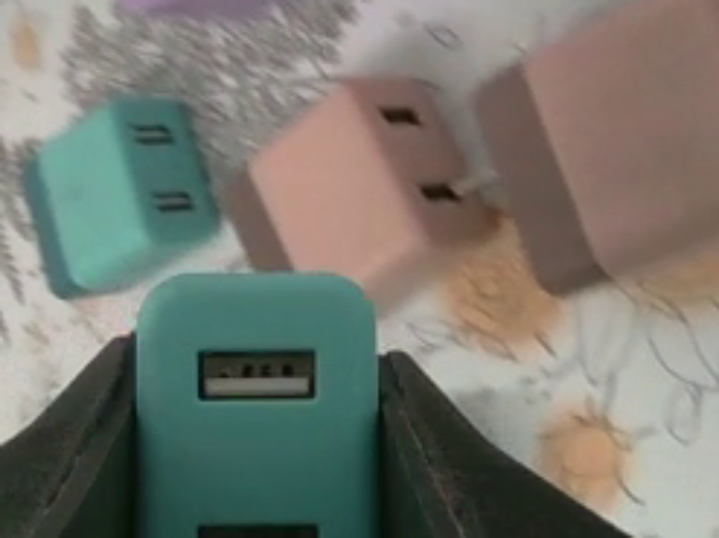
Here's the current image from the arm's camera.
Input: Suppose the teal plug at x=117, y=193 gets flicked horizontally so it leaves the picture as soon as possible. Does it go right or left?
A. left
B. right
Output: A
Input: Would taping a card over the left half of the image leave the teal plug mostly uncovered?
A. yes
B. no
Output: B
